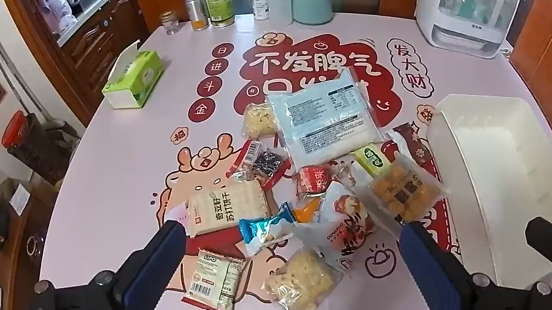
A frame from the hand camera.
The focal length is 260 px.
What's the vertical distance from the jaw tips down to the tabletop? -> 21.5 cm
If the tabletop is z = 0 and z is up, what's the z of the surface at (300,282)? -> 2.8 cm
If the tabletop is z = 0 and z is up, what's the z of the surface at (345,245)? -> 5.3 cm
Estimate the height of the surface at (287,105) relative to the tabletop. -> 6.8 cm
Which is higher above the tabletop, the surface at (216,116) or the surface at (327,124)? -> the surface at (327,124)
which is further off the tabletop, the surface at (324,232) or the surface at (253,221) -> the surface at (324,232)
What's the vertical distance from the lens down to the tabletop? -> 34.3 cm
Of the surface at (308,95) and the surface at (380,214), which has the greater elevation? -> the surface at (308,95)
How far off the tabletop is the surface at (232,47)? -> 0.0 cm
